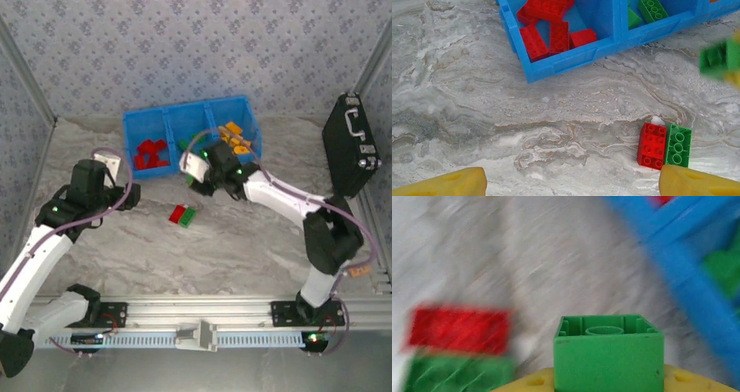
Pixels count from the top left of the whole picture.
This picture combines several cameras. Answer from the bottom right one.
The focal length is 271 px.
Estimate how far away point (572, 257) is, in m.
0.24
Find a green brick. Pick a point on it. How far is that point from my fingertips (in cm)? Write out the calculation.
Where the fingertips would meet: at (607, 381), depth ≈ 9.3 cm
Green brick: at (609, 382), depth ≈ 7.2 cm
Ahead = object depth − fingertip depth = 7.2 − 9.3 = -2.1 cm
Right of the fingertips ≈ 0.0 cm
Down from the fingertips ≈ -0.8 cm
Total distance = √(ahead² + right² + down²) = √((-2.1)² + 0.0² + (-0.8)²) = 2.2 cm
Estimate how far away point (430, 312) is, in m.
0.19
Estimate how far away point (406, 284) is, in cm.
20.3
